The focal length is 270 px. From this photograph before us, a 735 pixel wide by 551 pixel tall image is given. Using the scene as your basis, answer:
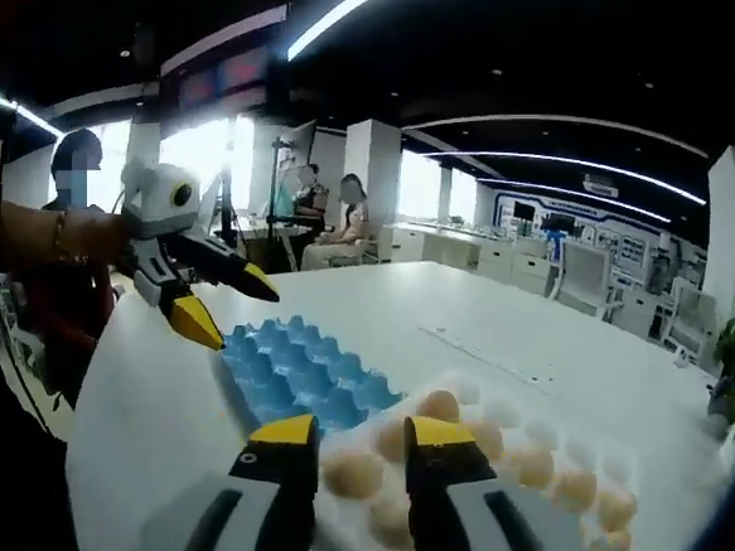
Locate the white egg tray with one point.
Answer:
(497,416)

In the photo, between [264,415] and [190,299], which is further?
[264,415]

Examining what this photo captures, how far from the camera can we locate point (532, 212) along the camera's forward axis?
200.18 inches

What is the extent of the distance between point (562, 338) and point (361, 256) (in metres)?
1.98

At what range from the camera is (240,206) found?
4.03 metres

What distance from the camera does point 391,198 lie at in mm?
4856

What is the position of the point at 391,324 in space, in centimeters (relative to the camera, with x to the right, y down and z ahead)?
(4.6, 9.3, 49.6)

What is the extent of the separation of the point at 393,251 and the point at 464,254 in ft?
3.92

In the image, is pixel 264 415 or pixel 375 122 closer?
pixel 264 415

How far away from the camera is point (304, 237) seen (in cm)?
241.8

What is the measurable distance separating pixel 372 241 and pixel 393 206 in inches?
107.64

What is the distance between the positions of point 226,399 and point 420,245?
3208 millimetres

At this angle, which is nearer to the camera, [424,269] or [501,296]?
[501,296]

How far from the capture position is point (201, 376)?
0.887 ft

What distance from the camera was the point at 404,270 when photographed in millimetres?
947

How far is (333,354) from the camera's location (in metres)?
0.32

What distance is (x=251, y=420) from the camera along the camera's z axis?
223 mm

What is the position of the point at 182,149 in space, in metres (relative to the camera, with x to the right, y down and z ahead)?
(-2.796, -1.990, 2.987)
